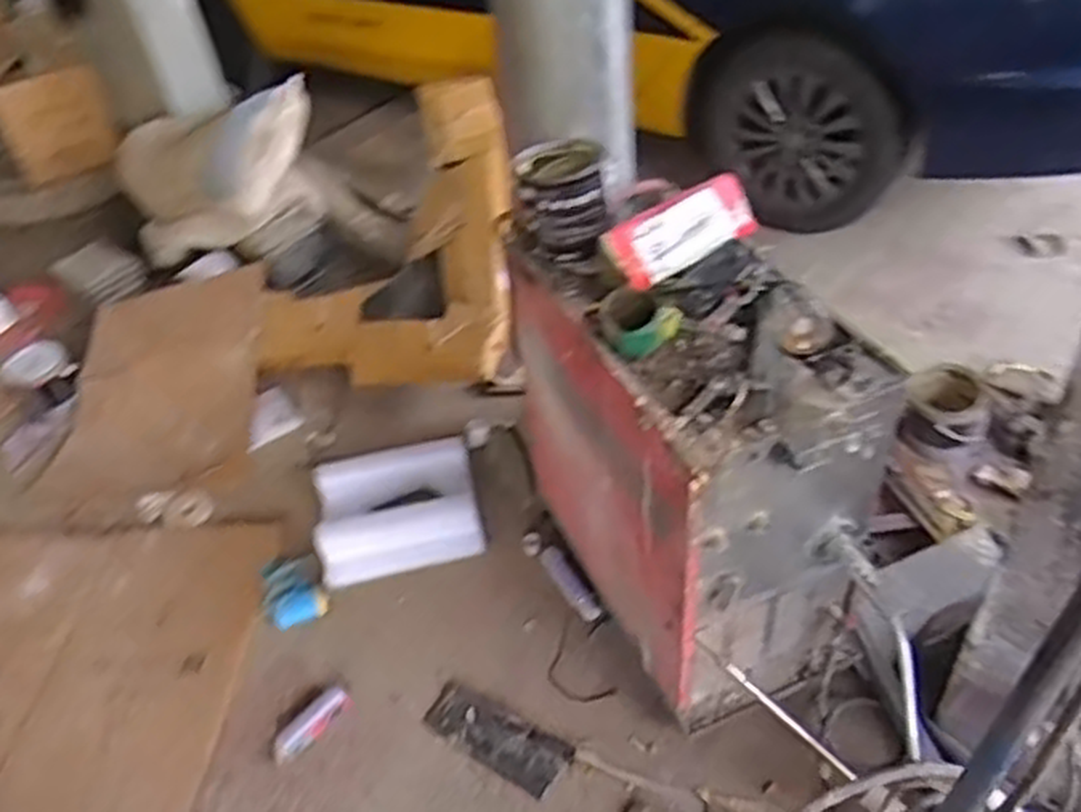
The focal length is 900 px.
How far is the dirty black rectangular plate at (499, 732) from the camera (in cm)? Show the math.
Opposite edges: (436, 698), (558, 774)
Physical size ~ 26.1 cm
Size in pixels = sqrt((558 - 436)**2 + (774 - 698)**2) = 144 px
Distance = focal length * physical size / size in pixels = 900 * 26.1 / 144 = 163.1 cm
